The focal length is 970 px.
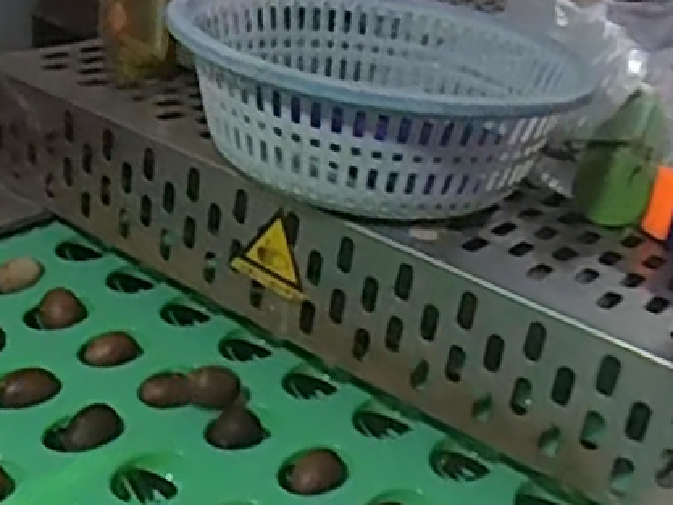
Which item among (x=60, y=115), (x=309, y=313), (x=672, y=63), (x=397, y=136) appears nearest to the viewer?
(x=397, y=136)

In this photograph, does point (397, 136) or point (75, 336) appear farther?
point (75, 336)

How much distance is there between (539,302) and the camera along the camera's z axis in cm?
74.4

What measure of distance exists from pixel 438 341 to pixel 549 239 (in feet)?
0.466

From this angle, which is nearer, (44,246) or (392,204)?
(392,204)

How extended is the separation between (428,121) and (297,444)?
11.75 inches

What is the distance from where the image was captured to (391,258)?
2.655 ft

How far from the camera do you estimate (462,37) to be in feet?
3.486

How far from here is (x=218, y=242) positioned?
3.093ft

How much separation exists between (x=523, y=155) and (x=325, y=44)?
0.327 metres

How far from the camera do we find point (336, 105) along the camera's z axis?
28.85 inches

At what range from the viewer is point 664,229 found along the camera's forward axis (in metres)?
0.870

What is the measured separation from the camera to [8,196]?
114.6 centimetres

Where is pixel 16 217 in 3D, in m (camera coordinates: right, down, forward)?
(-0.370, -0.041, 1.136)

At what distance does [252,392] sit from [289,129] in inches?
10.03

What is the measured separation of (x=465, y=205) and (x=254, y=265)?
0.211 m

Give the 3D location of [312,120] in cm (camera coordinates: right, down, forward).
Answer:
(-1.9, -10.3, 75.5)

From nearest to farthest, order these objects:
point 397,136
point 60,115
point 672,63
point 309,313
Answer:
point 397,136
point 309,313
point 60,115
point 672,63

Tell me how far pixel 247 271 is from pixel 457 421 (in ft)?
0.809

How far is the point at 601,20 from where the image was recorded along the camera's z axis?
103.3 centimetres

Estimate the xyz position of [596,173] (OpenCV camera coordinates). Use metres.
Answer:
(0.244, -0.074, 0.905)

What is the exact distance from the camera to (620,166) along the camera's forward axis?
0.885 metres

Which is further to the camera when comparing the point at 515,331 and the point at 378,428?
the point at 378,428
